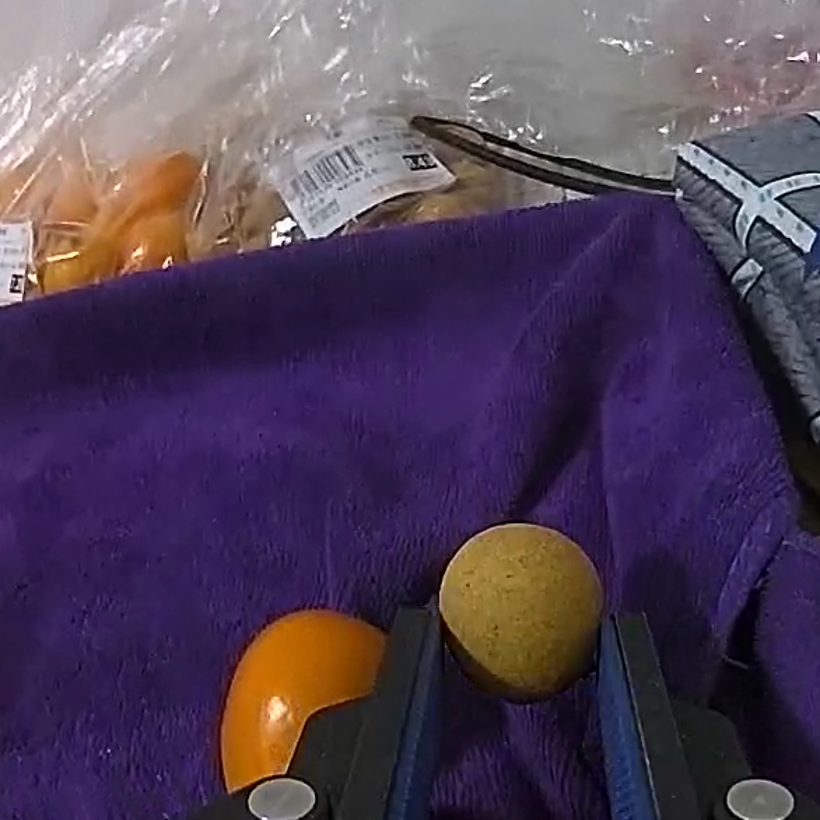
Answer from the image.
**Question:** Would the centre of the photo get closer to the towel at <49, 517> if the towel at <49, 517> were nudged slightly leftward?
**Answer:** No

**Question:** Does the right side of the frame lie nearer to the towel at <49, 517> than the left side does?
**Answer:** No

